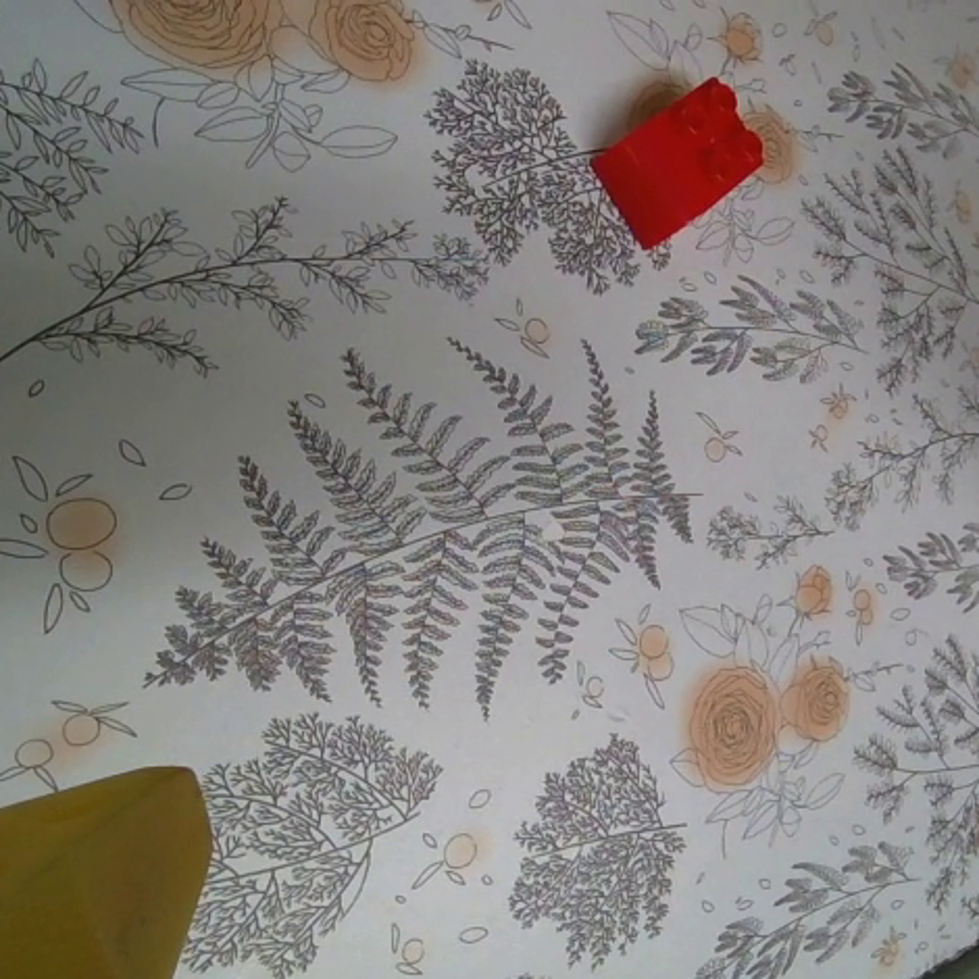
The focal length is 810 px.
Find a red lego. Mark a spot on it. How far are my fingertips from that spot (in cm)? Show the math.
Where the fingertips would meet: pixel (593, 798), depth ~ 9.4 cm
Red lego: pixel (669, 171), depth ~ 24.5 cm
Ahead = object depth - fingertip depth = 24.5 - 9.4 = 15.1 cm
Right of the fingertips ~ 2.6 cm
Down from the fingertips ~ -13.4 cm
Distance = sqrt(ahead**2 + right**2 + down**2) = sqrt(15.1**2 + 2.6**2 + (-13.4)**2) = 20.4 cm
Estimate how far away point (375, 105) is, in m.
0.214
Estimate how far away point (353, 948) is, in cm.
19.6
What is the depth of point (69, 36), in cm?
17.7
